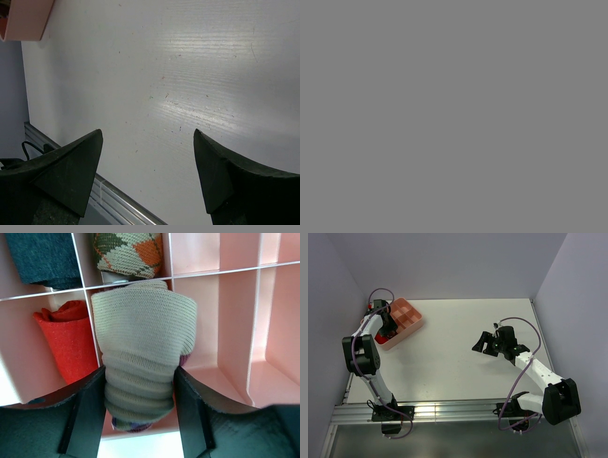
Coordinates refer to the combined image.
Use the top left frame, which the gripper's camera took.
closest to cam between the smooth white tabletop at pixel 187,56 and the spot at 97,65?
the smooth white tabletop at pixel 187,56
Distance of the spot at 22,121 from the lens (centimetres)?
around 71.0cm
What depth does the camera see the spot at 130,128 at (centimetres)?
around 33.8cm
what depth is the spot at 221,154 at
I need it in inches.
around 3.7in
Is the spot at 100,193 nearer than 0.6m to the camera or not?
yep
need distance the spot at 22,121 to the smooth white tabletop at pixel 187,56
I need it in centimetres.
around 73.7cm
